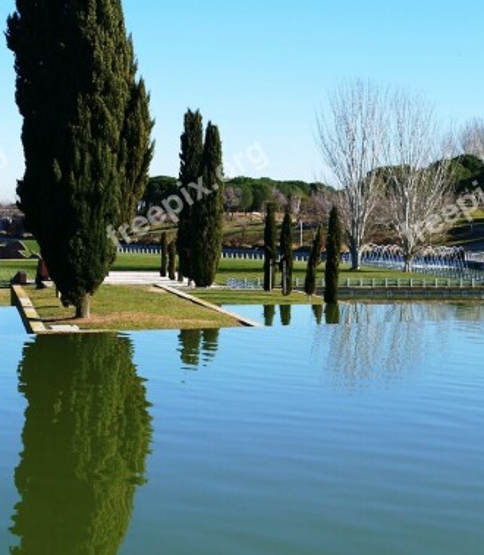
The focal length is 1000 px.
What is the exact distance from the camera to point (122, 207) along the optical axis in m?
27.8

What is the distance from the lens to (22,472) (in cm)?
1236

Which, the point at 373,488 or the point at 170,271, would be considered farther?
the point at 170,271

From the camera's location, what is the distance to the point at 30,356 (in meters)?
22.2

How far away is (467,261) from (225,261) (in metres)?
20.7

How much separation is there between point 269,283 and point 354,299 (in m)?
3.81

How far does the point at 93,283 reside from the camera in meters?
27.9

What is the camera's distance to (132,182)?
28110mm

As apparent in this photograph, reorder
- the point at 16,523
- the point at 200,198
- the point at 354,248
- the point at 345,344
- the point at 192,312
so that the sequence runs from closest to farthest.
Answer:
the point at 16,523 → the point at 345,344 → the point at 192,312 → the point at 200,198 → the point at 354,248

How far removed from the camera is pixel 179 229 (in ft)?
141

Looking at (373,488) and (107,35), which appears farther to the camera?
(107,35)

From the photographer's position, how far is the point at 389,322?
31.3 meters

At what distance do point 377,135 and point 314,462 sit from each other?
52.2 meters

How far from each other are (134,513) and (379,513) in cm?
261

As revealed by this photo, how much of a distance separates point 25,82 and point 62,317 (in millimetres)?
6871

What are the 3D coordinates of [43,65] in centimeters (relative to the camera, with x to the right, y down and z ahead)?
(-545, -583, 2703)

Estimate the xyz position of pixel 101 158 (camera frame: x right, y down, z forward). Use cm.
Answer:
(-378, -321, 2672)

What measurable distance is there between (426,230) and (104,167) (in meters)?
43.6

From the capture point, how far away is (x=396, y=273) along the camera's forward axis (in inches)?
2175

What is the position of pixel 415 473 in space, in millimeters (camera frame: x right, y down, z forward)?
(2131, 2408, 12343)

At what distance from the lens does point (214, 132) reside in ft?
139

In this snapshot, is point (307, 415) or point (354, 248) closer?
point (307, 415)

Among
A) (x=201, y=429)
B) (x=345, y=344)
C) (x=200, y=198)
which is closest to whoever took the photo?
(x=201, y=429)
